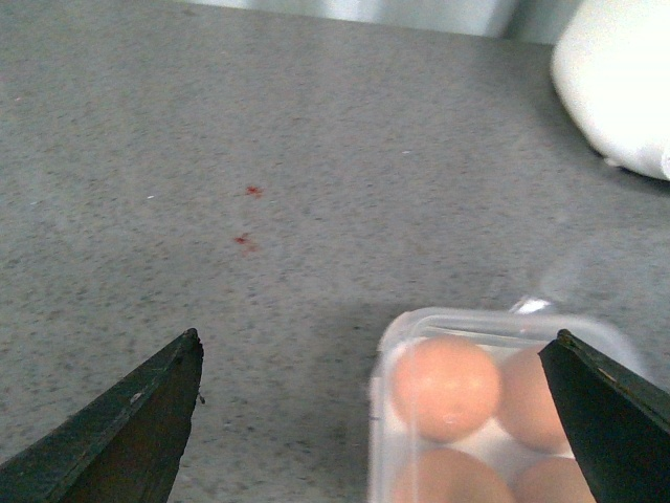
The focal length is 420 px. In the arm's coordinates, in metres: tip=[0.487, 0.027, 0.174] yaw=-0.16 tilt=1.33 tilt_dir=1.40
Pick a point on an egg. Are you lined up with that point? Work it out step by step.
Egg: at (445, 379)
Going straight down, the gripper lands at: (338, 491)
Gap right in the picture ≈ 0.034 m
Gap up in the picture ≈ 0.021 m
Picture right, in the arm's axes = (cos(yaw), sin(yaw)) = (cos(-0.16), sin(-0.16)) = (0.987, -0.159)
Picture up, in the arm's axes = (-sin(yaw), cos(yaw)) = (0.159, 0.987)
Move = gap right · picture right + gap up · picture up = 0.034 · (0.987, -0.159) + 0.021 · (0.159, 0.987) = (0.037, 0.015) m
New position = tip + move = (0.487, 0.027) + (0.037, 0.015) = (0.524, 0.042) m
Length of the move = √(0.037² + 0.015²) = 0.040 m
Lined up (within 0.02 m)? 0.040 ≥ 0.02, so no
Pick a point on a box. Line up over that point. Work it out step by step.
Box: at (487, 447)
Going straight down, the gripper lands at: (338, 491)
Gap right in the picture ≈ 0.053 m
Gap up in the picture ≈ 0.004 m
Picture right, in the arm's axes = (cos(yaw), sin(yaw)) = (cos(-0.16), sin(-0.16)) = (0.987, -0.159)
Picture up, in the arm's axes = (-sin(yaw), cos(yaw)) = (0.159, 0.987)
Move = gap right · picture right + gap up · picture up = 0.053 · (0.987, -0.159) + 0.004 · (0.159, 0.987) = (0.053, -0.004) m
New position = tip + move = (0.487, 0.027) + (0.053, -0.004) = (0.540, 0.023) m
Length of the move = √(0.053² + (-0.004)²) = 0.053 m
Lined up already (within 0.02 m)? 0.053 ≥ 0.02, so no
